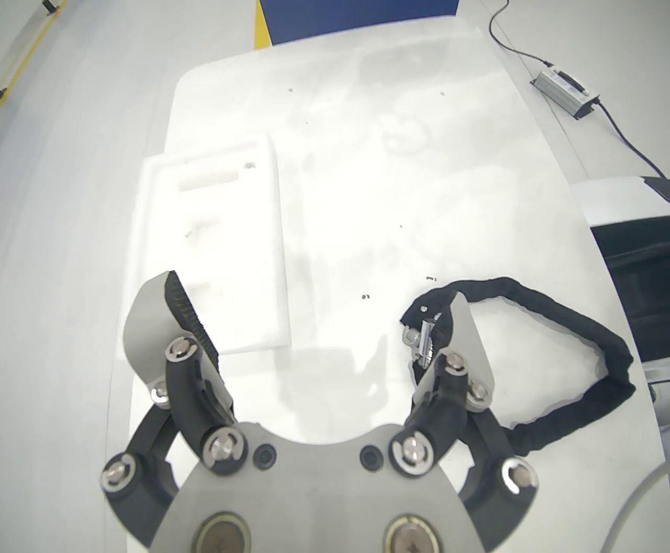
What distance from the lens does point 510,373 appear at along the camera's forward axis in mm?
256

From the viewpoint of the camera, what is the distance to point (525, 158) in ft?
1.083

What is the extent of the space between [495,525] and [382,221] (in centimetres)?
31.3

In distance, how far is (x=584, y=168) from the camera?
96.2 centimetres

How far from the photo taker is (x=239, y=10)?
1.575 meters

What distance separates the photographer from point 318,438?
0.865ft

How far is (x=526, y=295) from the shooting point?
25.6cm

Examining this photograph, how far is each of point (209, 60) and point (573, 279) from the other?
6.674ft

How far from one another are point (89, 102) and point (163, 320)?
238.9cm

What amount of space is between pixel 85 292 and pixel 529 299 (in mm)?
1539

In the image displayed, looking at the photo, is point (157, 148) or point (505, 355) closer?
point (505, 355)

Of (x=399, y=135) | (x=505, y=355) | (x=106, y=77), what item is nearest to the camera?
(x=505, y=355)

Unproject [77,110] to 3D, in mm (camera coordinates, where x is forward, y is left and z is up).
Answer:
(1511, 1627, 1140)

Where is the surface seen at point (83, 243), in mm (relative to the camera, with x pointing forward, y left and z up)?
(1169, 1170, 183)

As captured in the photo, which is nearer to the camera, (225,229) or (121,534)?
(225,229)

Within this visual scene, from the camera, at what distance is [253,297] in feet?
0.936

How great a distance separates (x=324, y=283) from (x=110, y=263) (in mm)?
1255

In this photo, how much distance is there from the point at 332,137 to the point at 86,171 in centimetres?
167.0

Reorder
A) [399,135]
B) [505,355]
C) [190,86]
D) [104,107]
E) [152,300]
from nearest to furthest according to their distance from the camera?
[152,300] → [505,355] → [399,135] → [190,86] → [104,107]

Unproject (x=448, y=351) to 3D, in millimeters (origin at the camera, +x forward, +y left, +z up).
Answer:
(89, -46, -26)

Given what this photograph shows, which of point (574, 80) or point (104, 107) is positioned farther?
point (104, 107)

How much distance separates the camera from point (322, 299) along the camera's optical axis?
31.2cm

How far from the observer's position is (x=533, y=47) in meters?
1.183
